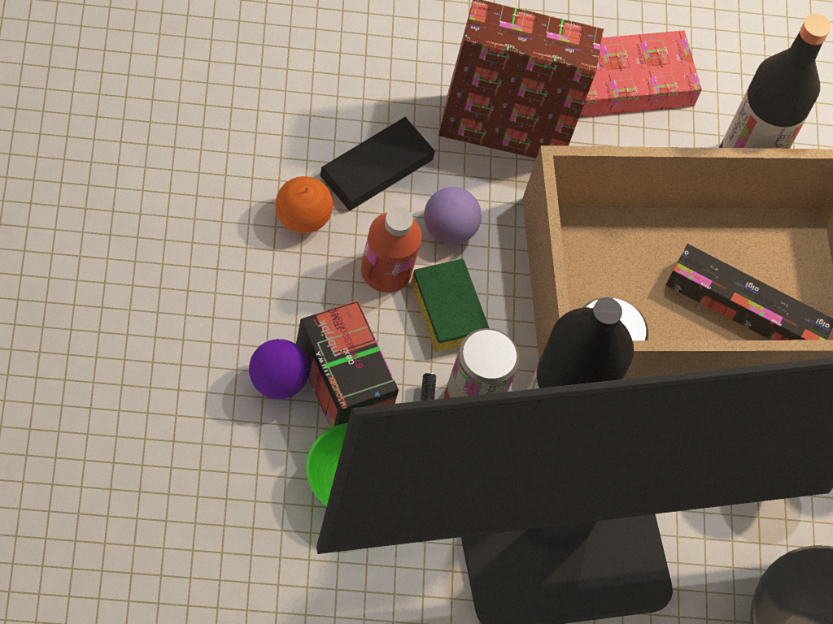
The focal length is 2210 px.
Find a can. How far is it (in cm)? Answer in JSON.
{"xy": [483, 364], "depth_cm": 237.2}
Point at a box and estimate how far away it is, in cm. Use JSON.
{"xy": [377, 163], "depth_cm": 258.6}
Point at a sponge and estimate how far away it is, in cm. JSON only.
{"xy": [447, 303], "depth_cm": 250.5}
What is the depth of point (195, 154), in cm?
258.5
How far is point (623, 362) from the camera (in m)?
2.257
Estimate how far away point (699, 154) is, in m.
2.534
